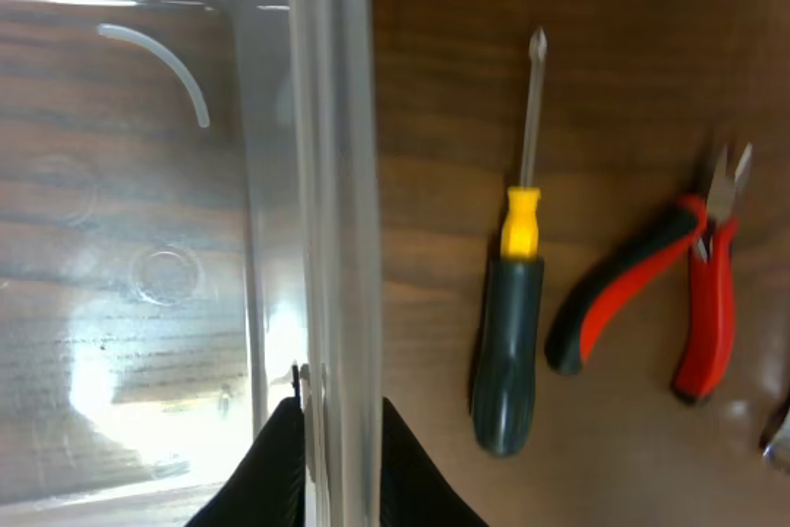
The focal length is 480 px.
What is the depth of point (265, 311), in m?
0.161
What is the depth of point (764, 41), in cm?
17.6
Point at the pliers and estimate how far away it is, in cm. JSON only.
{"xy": [695, 229], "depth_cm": 17.5}
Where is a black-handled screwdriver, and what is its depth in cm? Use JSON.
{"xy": [503, 382], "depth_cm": 16.7}
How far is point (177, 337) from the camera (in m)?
0.157
